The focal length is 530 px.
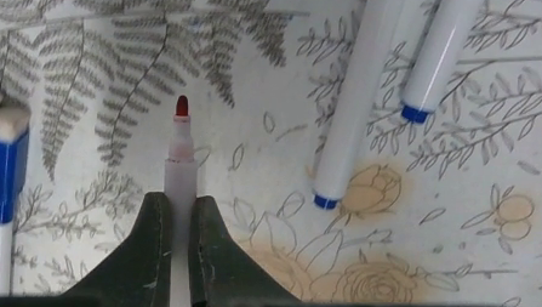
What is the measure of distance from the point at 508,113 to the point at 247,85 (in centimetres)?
7.5

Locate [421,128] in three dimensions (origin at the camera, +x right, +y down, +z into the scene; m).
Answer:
(0.044, -0.008, 0.164)

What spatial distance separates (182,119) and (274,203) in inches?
1.82

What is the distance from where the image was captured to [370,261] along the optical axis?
0.185 metres

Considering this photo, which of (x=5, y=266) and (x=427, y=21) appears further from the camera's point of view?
(x=5, y=266)

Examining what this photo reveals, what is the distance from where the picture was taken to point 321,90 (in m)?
0.159

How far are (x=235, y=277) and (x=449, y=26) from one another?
9.3 centimetres

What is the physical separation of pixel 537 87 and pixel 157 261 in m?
0.122

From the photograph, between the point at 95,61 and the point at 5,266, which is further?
the point at 5,266

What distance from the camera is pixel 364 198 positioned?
17.5 cm

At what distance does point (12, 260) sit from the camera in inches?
7.29

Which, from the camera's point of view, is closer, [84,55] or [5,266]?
[84,55]

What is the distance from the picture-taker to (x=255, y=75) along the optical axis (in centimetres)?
15.7

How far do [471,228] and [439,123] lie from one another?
0.039 m

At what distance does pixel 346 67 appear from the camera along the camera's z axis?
0.512ft

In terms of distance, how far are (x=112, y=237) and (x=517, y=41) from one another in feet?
0.457

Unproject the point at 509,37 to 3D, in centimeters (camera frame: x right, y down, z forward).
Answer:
(6.4, -3.2, 15.3)

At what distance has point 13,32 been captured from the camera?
0.150 m

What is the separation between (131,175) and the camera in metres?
0.170

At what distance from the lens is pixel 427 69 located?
0.149m

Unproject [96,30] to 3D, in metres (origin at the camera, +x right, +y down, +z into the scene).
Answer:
(-0.052, -0.037, 0.150)
